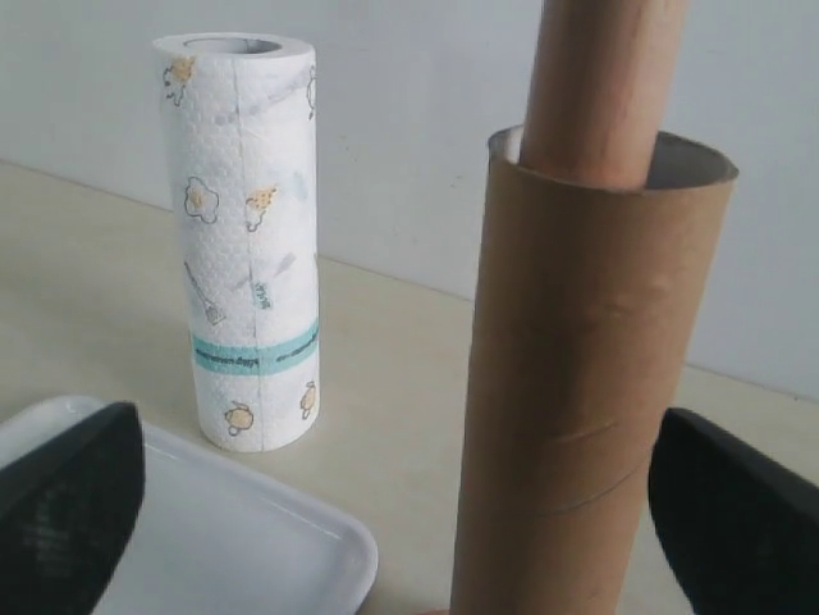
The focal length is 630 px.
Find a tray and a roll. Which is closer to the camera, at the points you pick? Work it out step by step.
Tray: at (228, 541), depth ≈ 34.9 cm
Roll: at (237, 105), depth ≈ 31.2 cm
Comparison: 31.2 < 34.9
Answer: roll
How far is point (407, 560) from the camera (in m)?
0.34
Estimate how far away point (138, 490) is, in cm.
11.7
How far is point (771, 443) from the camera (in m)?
0.44
